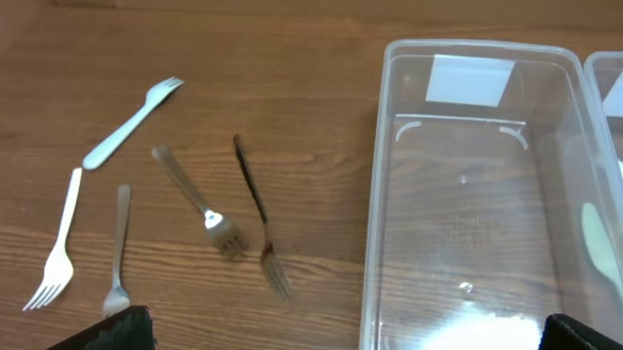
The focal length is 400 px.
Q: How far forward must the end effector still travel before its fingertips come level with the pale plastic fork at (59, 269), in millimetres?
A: 233mm.
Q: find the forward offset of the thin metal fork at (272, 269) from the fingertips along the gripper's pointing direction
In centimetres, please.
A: 23.2cm.
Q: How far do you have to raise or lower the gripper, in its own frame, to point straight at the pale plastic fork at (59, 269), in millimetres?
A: Down 165mm.
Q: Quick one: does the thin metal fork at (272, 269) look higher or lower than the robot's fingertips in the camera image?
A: Higher.
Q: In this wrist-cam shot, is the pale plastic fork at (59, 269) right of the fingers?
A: No.
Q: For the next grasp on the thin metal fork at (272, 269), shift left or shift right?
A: Left.
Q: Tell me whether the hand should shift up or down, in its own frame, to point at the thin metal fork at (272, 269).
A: Down.
